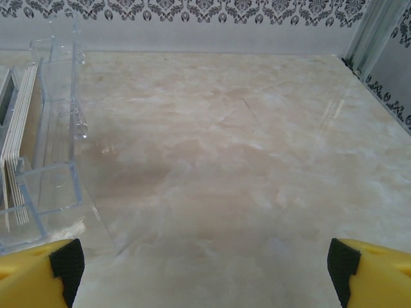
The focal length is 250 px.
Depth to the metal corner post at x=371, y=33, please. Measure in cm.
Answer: roughly 41.2 cm
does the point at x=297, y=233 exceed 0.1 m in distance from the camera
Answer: yes
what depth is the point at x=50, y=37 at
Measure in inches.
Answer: roughly 15.6 in
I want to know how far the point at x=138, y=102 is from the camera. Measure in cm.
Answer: roughly 30.3 cm
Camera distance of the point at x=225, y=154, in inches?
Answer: roughly 9.9 in
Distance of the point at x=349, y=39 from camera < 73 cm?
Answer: yes
